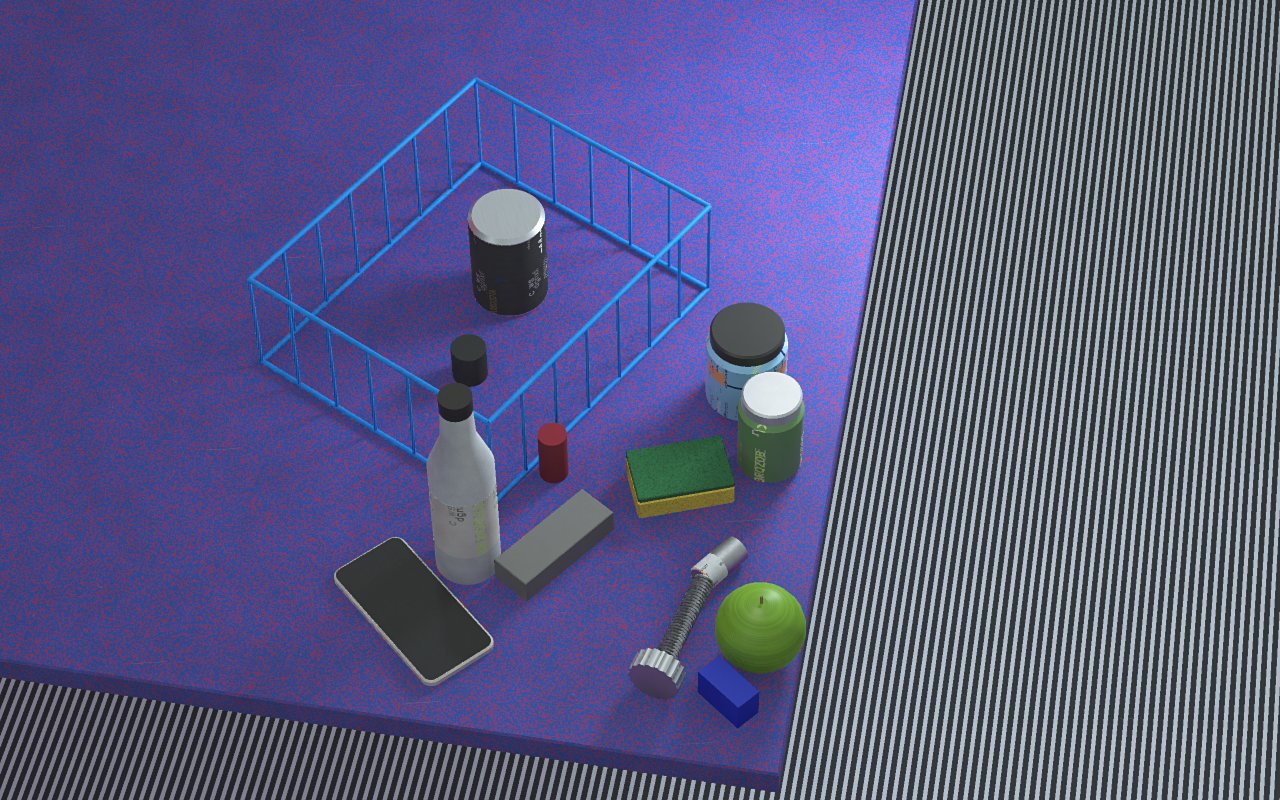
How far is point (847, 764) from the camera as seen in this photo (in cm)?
351.9

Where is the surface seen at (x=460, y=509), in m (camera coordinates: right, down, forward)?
(-0.158, 0.096, 2.657)

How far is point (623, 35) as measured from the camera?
3.204m

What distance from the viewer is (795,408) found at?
274.6 cm

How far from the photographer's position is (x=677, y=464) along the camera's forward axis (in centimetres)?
279.2

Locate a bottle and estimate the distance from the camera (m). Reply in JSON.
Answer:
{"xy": [462, 492], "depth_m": 2.639}

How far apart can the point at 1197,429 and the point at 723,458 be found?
3.994 ft

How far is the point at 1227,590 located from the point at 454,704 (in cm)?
134.3

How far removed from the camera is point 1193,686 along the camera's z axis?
358.6 centimetres

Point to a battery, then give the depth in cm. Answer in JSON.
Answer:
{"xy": [721, 560], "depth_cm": 272.7}

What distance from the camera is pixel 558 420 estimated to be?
2824 millimetres

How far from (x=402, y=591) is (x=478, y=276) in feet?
1.164

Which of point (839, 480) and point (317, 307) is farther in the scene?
point (839, 480)

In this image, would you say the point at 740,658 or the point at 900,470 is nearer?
the point at 740,658

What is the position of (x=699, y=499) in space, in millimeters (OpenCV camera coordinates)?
(55, 92, 2784)

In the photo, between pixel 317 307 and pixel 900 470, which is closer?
pixel 317 307

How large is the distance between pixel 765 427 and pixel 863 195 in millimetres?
394

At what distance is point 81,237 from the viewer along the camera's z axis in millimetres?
3022

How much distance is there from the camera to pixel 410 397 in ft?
9.092
